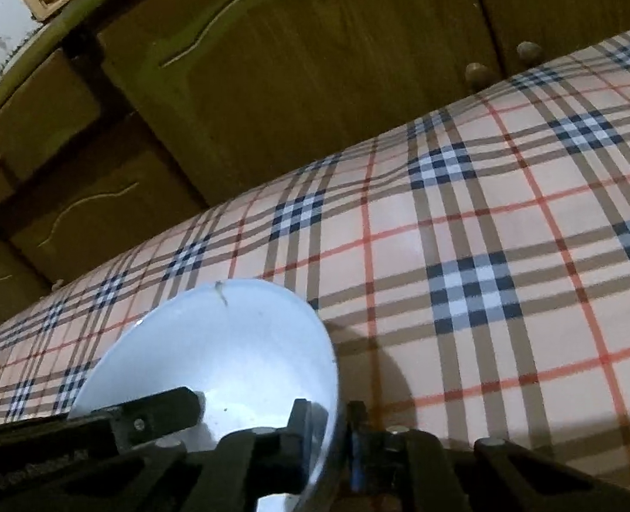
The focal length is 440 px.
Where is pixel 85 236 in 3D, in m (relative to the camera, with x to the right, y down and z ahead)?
(-0.347, -0.037, 0.599)

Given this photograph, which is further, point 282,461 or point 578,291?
point 578,291

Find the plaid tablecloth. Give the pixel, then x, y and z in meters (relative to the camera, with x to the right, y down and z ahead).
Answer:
(557, 260), at (0.114, -0.001, 0.185)

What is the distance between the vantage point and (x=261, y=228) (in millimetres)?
312

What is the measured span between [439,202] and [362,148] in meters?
0.15

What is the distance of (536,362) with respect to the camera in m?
0.16

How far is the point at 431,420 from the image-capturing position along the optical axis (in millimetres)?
162

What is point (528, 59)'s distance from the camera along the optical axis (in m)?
0.36

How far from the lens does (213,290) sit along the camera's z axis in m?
0.17

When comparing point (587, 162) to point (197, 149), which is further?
point (197, 149)

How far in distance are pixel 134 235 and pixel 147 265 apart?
0.25 metres

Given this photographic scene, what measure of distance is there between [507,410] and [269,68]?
14.99 inches

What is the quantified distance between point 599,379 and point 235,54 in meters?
0.41

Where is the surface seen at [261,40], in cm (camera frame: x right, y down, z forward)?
(-5.3, -21.3, 39.2)

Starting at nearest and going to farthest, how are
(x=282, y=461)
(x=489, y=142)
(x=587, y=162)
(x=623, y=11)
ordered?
1. (x=282, y=461)
2. (x=587, y=162)
3. (x=489, y=142)
4. (x=623, y=11)

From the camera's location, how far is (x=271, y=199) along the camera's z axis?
340mm

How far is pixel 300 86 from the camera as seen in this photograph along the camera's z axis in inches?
16.63

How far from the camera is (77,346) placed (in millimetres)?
335
